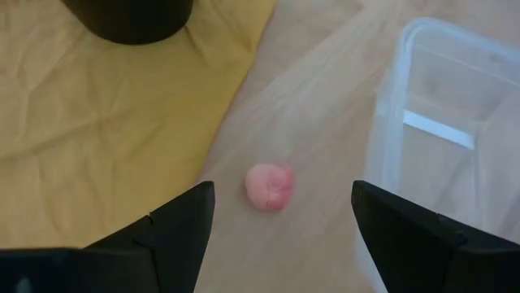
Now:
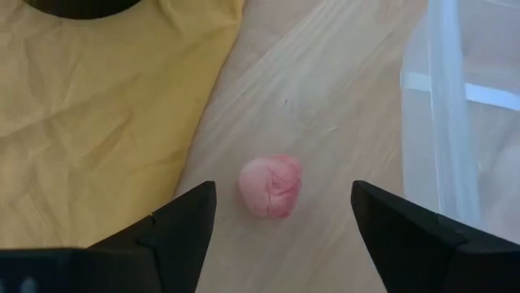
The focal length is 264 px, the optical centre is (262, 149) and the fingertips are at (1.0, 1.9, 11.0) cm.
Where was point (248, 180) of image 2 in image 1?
[252, 179]
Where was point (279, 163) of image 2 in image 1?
[277, 167]
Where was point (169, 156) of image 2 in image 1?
[192, 156]
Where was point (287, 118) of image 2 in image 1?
[286, 134]
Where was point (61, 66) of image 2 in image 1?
[111, 81]
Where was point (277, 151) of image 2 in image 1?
[276, 159]
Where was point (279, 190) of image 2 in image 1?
[276, 188]
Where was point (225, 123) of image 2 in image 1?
[237, 134]
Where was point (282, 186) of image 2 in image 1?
[278, 185]
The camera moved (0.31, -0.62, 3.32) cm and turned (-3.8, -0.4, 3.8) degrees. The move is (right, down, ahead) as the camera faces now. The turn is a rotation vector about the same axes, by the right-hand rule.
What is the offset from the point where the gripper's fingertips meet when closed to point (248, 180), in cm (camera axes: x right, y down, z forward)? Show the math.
Same point in image 1: (252, 179)
Lens distortion: small
Corrected for the turn = (252, 179) rotated by (3.8, 0.4, -3.8) degrees = (255, 162)
Disparity in y = 162 − 180 = -18 px
Pixels from centre = 162 − 149 = 13 px
Depth = (focal length × move down − pixels from centre × move ahead) ÷ disparity = (264 × (-0.62) − 13 × 3.32) ÷ (-18) = (-163.68 − 43.16) ÷ (-18) = -206.84 ÷ (-18) = 11.5 cm
Right of the camera = (x − centre x) × depth ÷ focal length = (248 − 262) × 11.5 ÷ 264 = -0.6 cm
Down from the camera = (y − centre y) × depth ÷ focal length = (180 − 149) × 11.5 ÷ 264 = 1.4 cm
From the fingertips = (right, down, depth) − fingertips = (-0.6, 1.4, 11.5) − (1.0, 1.9, 11.0) = (-1.6, -0.5, 0.5) cm
Would the fingertips close on that exact spot? maybe
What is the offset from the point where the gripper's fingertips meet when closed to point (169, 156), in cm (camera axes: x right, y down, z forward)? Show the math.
Same point in image 1: (192, 156)
Lens distortion: small
Corrected for the turn = (192, 156) rotated by (3.8, 0.4, -3.8) degrees = (194, 143)
Disparity in x = 194 − 169 = 25 px
Pixels from centre = 194 − 262 = -68 px
Depth = (focal length × move right − pixels from centre × move ahead) ÷ disparity = (264 × 0.31 − (-68) × 3.32) ÷ 25 = (81.84 − (-225.76)) ÷ 25 = 307.6 ÷ 25 = 12.3 cm
Right of the camera = (x − centre x) × depth ÷ focal length = (169 − 262) × 12.3 ÷ 264 = -4.3 cm
Down from the camera = (y − centre y) × depth ÷ focal length = (156 − 149) × 12.3 ÷ 264 = 0.3 cm
From the fingertips = (right, down, depth) − fingertips = (-4.3, 0.3, 12.3) − (1.0, 1.9, 11.0) = (-5.3, -1.6, 1.3) cm
Would the fingertips close on that exact spot? no
